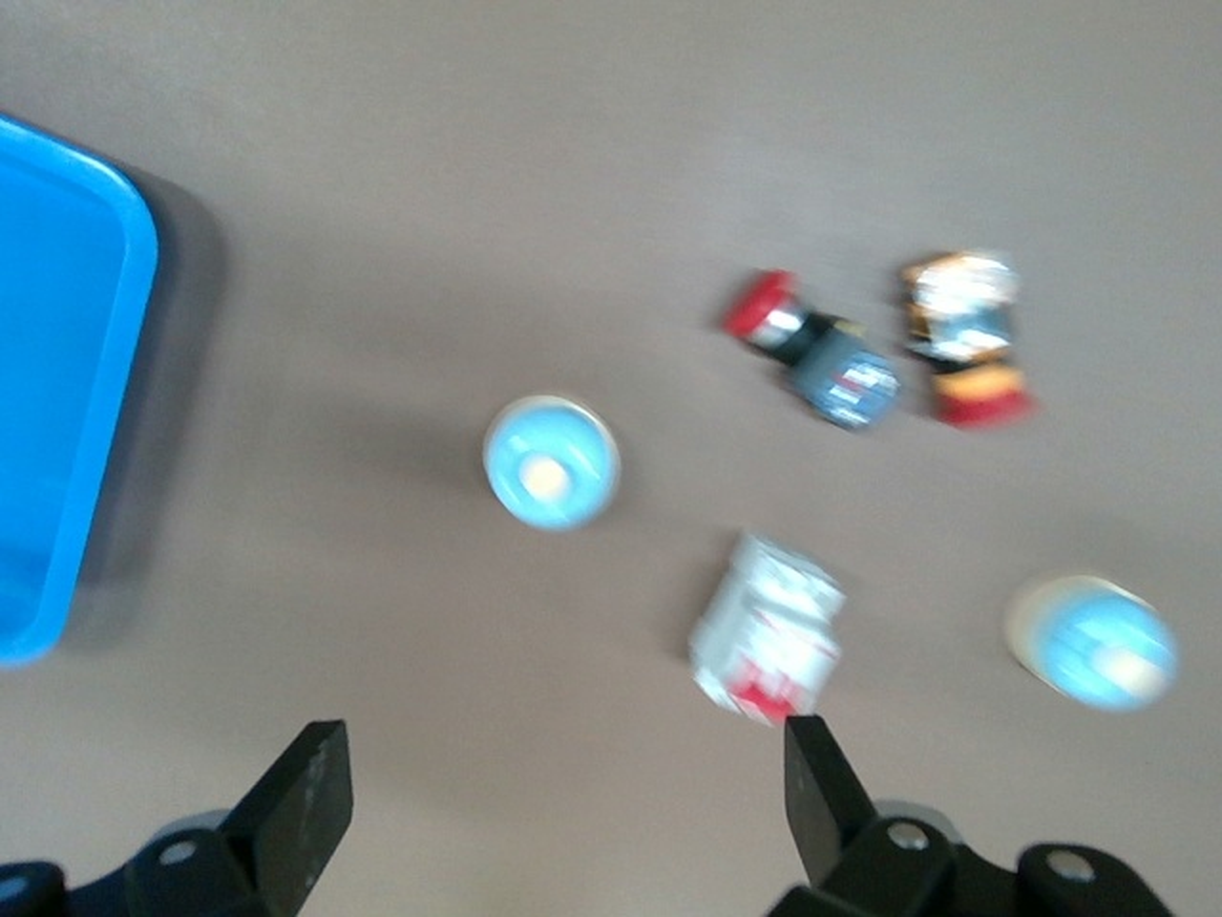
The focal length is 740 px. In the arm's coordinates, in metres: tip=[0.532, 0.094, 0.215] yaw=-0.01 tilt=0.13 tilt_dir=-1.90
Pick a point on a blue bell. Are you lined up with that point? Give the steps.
Blue bell: pixel (550, 465)
Spot straight below the gripper: (604, 495)
Gap right in the picture ≈ -0.023 m
Gap up in the picture ≈ 0.017 m
Picture right, in the arm's axes = (cos(yaw), sin(yaw)) = (cos(-0.01), sin(-0.01)) = (1.000, -0.010)
Picture up, in the arm's axes = (-sin(yaw), cos(yaw)) = (0.010, 1.000)
Move = gap right × picture right + gap up × picture up = -0.023 × (1.000, -0.010) + 0.017 × (0.010, 1.000) = (-0.023, 0.017) m
Goal = tip + move = (0.532, 0.094) + (-0.023, 0.017) = (0.509, 0.111) m
Length of the move = √((-0.023)² + 0.017²) = 0.029 m
Lined up (within 0.02 m)? 0.029 ≥ 0.02, so no
